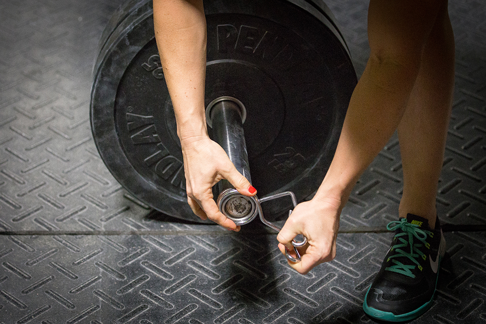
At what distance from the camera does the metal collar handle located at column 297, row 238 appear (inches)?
Around 44.9 in.
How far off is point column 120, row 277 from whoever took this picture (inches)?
Around 53.9 in.
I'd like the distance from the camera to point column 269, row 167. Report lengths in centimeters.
Around 142.8 cm.
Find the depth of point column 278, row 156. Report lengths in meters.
Around 1.420 m.
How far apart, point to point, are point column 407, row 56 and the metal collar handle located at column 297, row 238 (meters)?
Around 0.309 m.
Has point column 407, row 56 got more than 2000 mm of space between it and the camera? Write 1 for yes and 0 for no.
0
